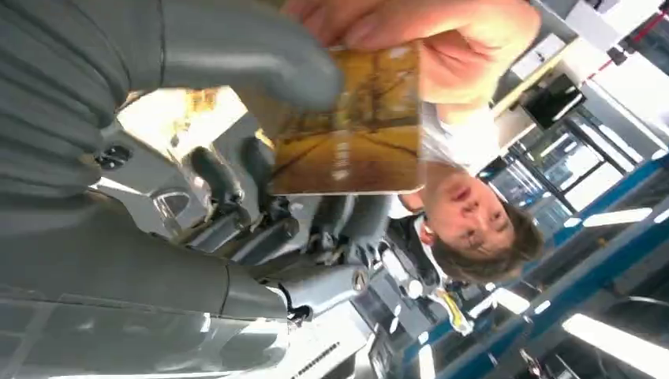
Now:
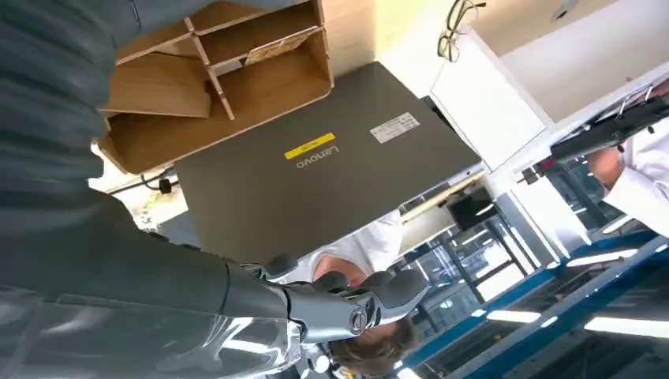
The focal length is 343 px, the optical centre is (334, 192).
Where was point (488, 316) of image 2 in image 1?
[585, 223]
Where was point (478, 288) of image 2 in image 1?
[567, 198]
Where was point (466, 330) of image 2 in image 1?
[560, 243]
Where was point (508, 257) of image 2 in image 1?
[599, 158]
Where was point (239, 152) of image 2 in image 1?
out of view
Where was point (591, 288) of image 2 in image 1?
out of view
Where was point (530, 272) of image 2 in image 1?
[630, 169]
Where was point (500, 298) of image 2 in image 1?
[597, 203]
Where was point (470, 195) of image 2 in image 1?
[547, 88]
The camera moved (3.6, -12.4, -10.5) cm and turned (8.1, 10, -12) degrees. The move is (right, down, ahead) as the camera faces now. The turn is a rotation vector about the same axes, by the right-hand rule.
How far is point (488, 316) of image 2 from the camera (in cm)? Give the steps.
In image 1: (585, 223)
Lens distortion: small
Corrected for the turn = (585, 223) rotated by (-8.1, -10, 12) degrees = (494, 309)
Disparity in y = 309 − 316 = -7 px, too small to triangulate
Depth by eye ≈ 492.6 cm
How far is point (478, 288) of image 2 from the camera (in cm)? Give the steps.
In image 1: (567, 198)
Lens distortion: small
Corrected for the turn = (567, 198) rotated by (-8.1, -10, 12) degrees = (482, 283)
Disparity in y = 283 − 288 = -5 px, too small to triangulate
Depth by eye ≈ 507.7 cm
